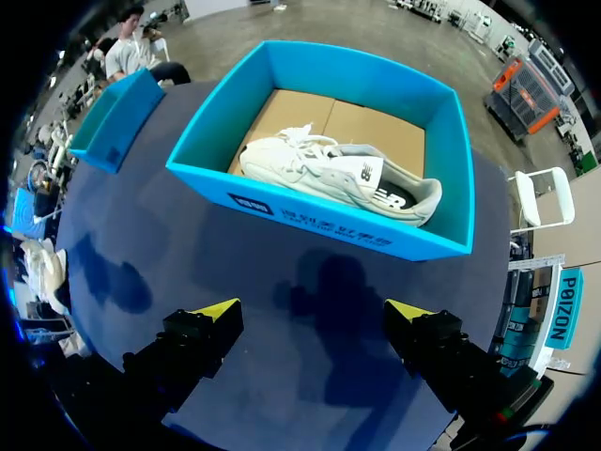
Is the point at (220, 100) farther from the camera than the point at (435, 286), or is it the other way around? the point at (435, 286)
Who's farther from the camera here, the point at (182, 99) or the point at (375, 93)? the point at (182, 99)
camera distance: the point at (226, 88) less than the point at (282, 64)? yes
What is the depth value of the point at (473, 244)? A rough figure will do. 12 in
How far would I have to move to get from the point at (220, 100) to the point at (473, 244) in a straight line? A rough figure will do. 21 in
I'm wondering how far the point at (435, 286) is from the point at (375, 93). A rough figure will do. 15 in
